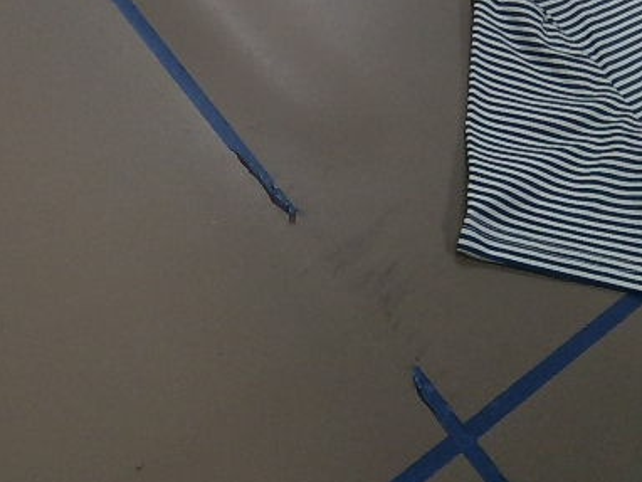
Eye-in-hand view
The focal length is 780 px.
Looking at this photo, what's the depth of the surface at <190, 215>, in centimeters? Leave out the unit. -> 44
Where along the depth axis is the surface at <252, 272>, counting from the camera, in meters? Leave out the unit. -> 0.43
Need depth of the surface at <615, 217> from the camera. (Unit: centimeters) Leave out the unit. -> 49
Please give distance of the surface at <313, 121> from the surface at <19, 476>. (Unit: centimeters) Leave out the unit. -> 26
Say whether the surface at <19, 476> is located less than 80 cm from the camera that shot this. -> yes
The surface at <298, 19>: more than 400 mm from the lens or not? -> yes
